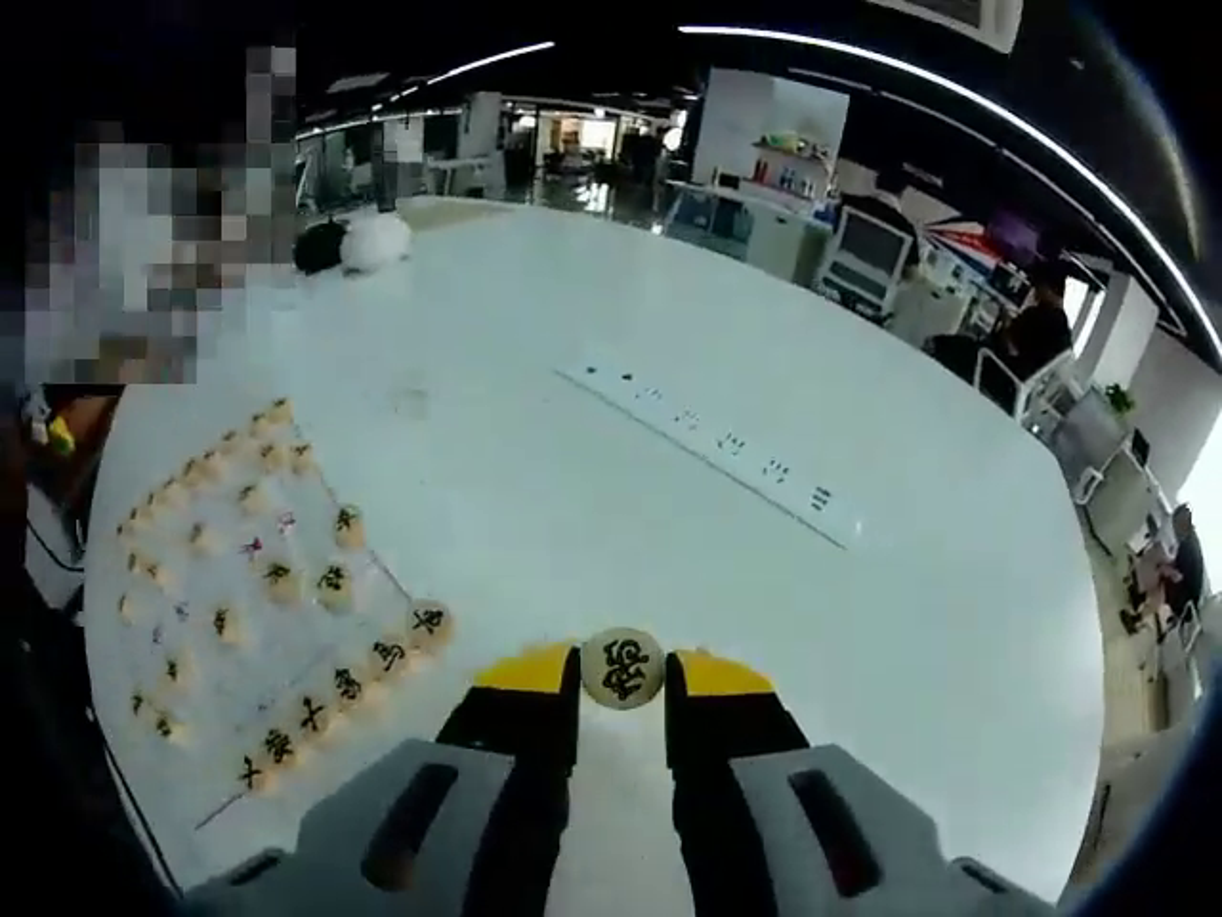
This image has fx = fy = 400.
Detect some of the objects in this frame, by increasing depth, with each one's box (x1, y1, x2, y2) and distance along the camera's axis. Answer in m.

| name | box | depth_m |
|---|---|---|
| white round object | [315, 564, 353, 611] | 0.174 |
| white round object | [334, 504, 365, 550] | 0.208 |
| white round object | [340, 214, 411, 273] | 0.522 |
| black round object | [294, 220, 348, 275] | 0.542 |
| computer monitor | [840, 212, 905, 273] | 1.698 |
| white office chair | [813, 206, 915, 321] | 1.808 |

